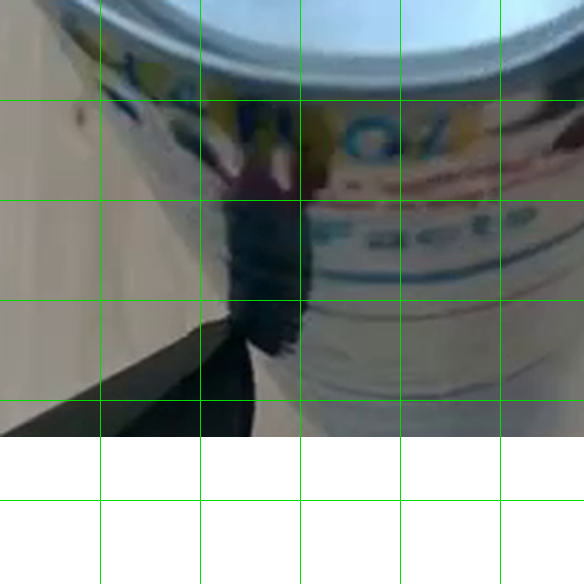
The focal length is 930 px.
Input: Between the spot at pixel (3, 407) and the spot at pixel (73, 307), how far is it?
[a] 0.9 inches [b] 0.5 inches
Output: [a] 0.9 inches
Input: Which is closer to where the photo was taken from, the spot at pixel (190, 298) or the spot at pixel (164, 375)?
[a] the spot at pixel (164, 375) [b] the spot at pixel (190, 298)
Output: [a] the spot at pixel (164, 375)
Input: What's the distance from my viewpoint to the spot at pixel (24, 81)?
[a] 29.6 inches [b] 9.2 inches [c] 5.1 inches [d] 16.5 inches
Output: [b] 9.2 inches
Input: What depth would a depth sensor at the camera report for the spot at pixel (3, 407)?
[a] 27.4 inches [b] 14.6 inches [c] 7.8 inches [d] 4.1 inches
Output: [c] 7.8 inches
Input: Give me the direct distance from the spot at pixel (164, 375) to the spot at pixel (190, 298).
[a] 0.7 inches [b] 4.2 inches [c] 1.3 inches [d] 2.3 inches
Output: [b] 4.2 inches
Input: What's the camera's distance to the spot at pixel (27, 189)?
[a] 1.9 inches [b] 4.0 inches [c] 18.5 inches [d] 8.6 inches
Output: [d] 8.6 inches
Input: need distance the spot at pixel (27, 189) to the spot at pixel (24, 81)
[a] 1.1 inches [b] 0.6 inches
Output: [a] 1.1 inches
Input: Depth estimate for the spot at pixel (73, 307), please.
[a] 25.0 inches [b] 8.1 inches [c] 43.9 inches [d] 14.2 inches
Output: [b] 8.1 inches
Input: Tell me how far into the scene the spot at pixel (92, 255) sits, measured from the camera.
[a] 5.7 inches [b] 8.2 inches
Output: [b] 8.2 inches
